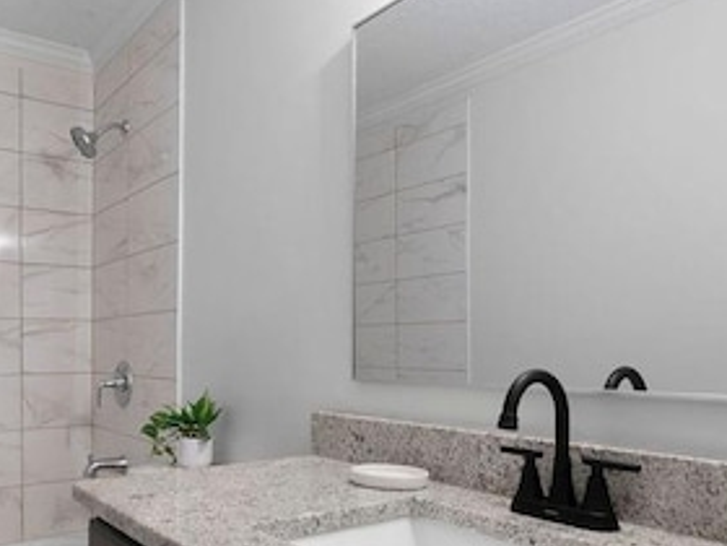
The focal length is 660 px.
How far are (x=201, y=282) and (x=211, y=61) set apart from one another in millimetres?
613

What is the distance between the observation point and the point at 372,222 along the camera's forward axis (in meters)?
1.36

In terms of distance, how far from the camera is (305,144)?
5.09 feet

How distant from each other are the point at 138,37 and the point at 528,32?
164 centimetres

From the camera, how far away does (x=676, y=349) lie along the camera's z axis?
3.05 feet

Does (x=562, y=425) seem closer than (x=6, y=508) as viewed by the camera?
Yes

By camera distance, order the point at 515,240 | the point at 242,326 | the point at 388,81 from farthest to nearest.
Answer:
the point at 242,326
the point at 388,81
the point at 515,240

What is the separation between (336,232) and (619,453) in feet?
2.46

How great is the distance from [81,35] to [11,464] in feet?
5.49

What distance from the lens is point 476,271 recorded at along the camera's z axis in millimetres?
1188

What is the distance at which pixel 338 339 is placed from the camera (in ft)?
4.65

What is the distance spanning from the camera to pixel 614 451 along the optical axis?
2.98 feet

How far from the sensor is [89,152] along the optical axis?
2525 millimetres

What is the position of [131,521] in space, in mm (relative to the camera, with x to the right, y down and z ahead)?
(-313, 332, 814)

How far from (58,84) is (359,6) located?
172 centimetres

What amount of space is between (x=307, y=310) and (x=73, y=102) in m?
1.78

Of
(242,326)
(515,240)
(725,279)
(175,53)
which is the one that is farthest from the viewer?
(175,53)

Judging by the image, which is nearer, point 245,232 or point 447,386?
point 447,386

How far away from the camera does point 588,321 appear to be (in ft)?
3.37

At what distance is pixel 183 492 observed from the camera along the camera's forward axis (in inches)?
38.2

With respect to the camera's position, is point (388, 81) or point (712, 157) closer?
point (712, 157)

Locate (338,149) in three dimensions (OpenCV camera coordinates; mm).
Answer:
(-65, -247, 1453)

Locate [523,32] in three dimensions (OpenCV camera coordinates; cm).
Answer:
(24, -37, 117)
